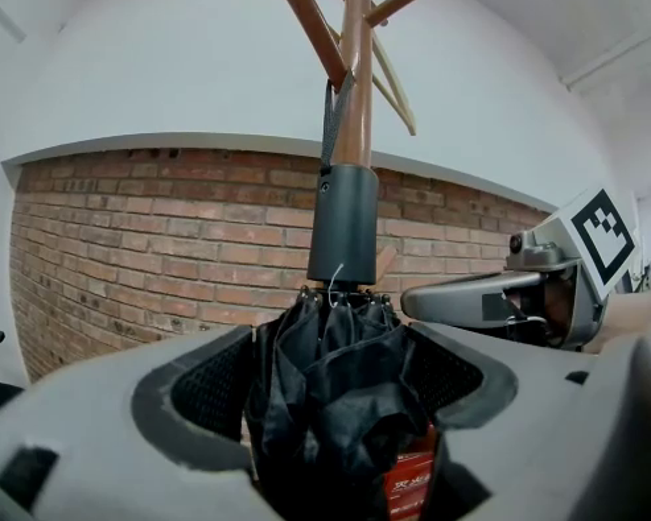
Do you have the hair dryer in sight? no
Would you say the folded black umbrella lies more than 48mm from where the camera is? yes
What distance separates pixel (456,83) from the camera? around 435mm
